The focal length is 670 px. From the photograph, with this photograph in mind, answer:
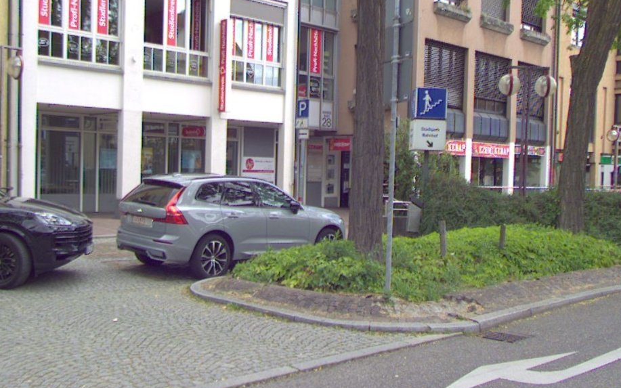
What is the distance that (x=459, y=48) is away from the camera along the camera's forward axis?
1042 inches

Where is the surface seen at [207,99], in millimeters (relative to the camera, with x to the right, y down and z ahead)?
(-3257, -2867, 20916)

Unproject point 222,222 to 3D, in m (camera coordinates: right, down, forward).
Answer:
(-1.45, 0.45, 10.88)

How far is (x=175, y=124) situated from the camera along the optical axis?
23.7 metres

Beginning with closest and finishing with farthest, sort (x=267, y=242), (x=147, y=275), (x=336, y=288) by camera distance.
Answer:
(x=336, y=288) → (x=147, y=275) → (x=267, y=242)

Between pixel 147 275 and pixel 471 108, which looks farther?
pixel 471 108

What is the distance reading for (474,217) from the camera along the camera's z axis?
1532 centimetres

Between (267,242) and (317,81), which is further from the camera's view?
(317,81)

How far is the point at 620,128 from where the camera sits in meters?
31.2

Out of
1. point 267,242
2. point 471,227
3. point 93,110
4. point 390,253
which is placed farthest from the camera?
point 93,110

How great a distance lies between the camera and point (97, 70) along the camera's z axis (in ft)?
59.8

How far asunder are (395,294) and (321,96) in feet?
61.6

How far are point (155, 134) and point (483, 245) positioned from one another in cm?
1480

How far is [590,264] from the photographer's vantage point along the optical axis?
11.1 metres

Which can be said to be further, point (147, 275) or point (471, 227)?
point (471, 227)

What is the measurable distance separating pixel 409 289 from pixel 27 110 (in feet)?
41.0

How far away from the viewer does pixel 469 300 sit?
823cm

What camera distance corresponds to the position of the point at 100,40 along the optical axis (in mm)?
19242

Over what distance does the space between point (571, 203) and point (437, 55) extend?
15206 mm

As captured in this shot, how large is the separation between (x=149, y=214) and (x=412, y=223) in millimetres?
7580

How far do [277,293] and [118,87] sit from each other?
40.3 feet

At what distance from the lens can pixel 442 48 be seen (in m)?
25.6

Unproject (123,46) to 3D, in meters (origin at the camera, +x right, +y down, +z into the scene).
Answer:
(-5.34, -4.05, 18.75)
